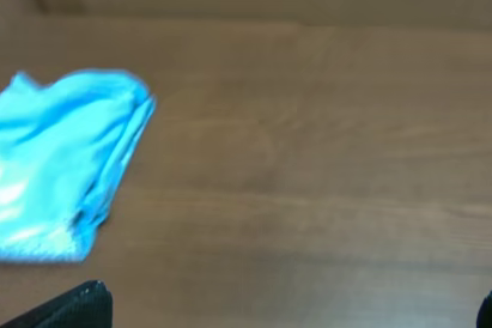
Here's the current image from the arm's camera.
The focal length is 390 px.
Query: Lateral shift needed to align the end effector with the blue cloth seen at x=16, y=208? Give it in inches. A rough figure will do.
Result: Left 11 inches
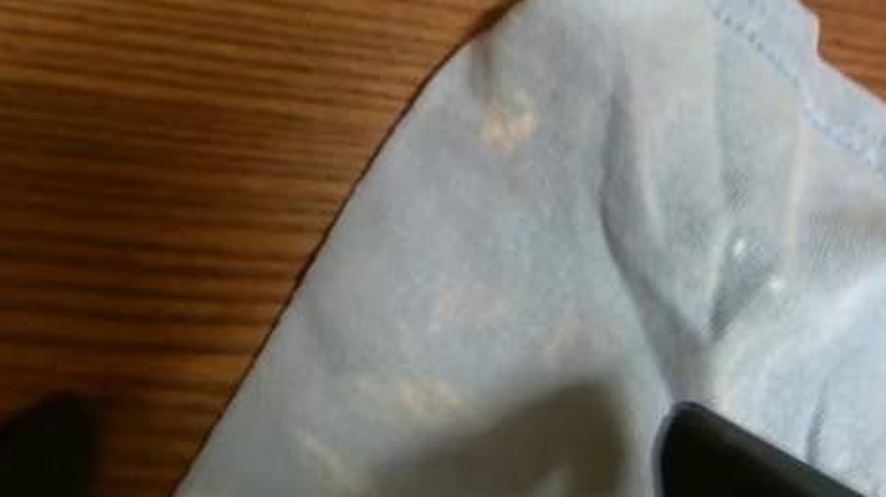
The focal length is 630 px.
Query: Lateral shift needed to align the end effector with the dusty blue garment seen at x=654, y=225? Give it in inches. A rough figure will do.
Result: Right 2 inches
